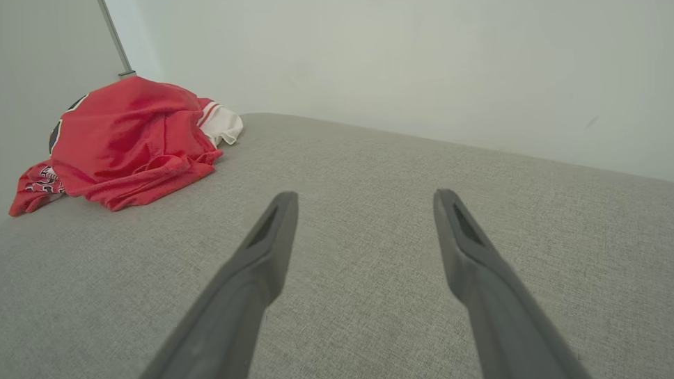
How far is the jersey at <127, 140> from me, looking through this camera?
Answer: Its depth is about 41.4 cm.
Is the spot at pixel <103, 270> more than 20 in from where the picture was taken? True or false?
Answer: False.
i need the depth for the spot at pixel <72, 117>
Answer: Looks like 43.1 cm.
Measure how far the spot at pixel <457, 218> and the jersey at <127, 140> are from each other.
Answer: 42.1 cm or so.
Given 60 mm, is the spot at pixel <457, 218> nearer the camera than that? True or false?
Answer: False.
